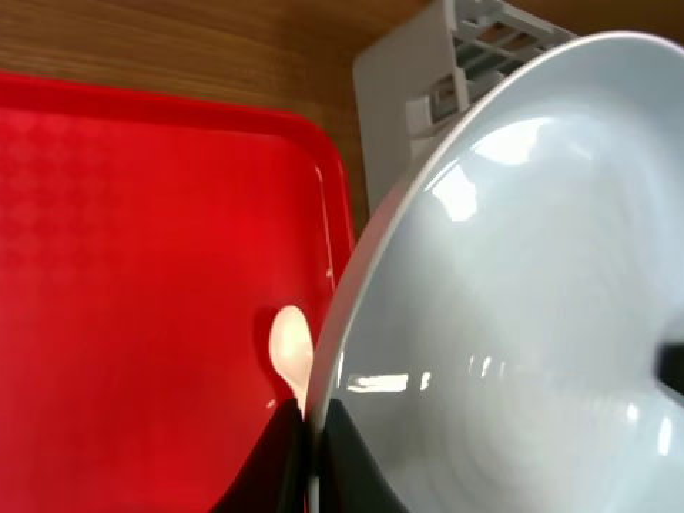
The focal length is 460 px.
Q: Looking at this photo, what's the depth of the point at <562, 361>?
A: Depth: 5.7 in.
Q: Measured from the camera, is the point at <164, 86> farther than the point at <24, 114>? (Y/N)
A: Y
Q: depth of the point at <19, 476>
A: The point at <19, 476> sits about 8.7 in away.
Q: Can you tell me whether the point at <321, 134> or the point at <319, 415> is closer to the camera?
A: That would be the point at <319, 415>.
Q: Please give distance of the point at <164, 86> from the point at <562, 361>.
A: 11.1 in or so.
